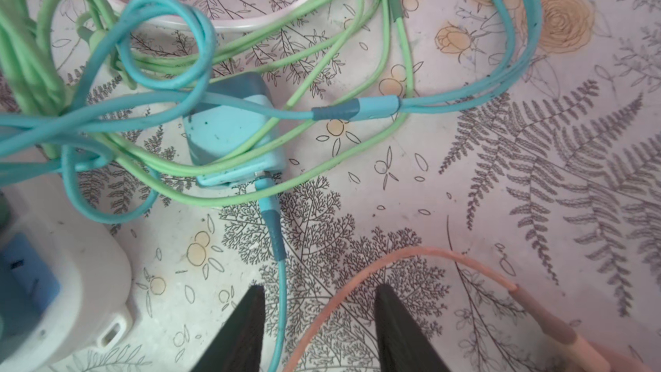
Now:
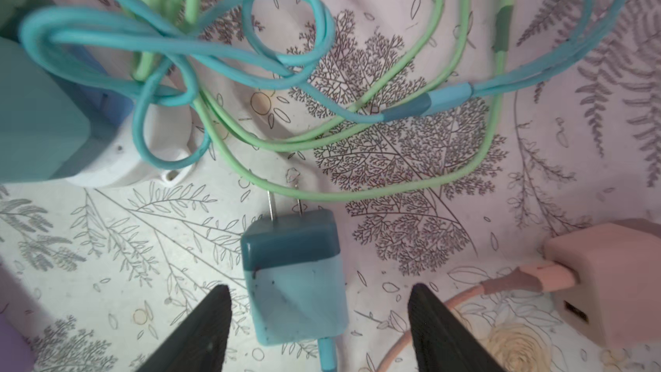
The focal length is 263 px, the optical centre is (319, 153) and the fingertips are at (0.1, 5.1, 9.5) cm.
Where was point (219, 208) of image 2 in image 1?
[153, 371]
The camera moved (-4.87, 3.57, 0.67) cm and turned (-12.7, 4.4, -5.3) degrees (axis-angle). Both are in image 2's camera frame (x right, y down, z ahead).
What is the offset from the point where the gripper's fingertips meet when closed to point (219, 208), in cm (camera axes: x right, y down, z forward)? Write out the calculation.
Match in image 1: (153, 371)
Lens distortion: small
Corrected for the turn = (153, 371) rotated by (12.7, -4.4, 5.3) degrees = (133, 280)
Disparity in x = 133 - 219 = -86 px
Pixels from centre = 133 - 319 = -186 px
Depth = (focal length * move right - pixels from centre * move ahead) / disparity = (263 * (-4.87) - (-186) * 0.67) / (-86) = (-1280.81 - (-124.62)) / (-86) = -1156.19 / (-86) = 13.4 cm
Right of the camera ≈ -5.2 cm
Down from the camera ≈ 2.6 cm
From the fingertips = (right, down, depth) - fingertips = (-5.2, 2.6, 13.4) - (0.1, 5.1, 9.5) = (-5.3, -2.5, 3.9) cm
Between the fingers? no
